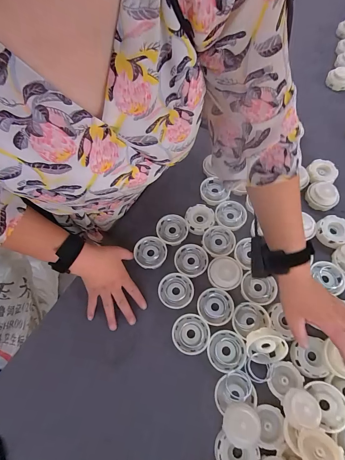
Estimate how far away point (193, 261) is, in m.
0.497
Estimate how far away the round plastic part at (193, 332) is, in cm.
44.6
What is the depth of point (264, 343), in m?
0.413
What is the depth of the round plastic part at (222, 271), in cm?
47.9
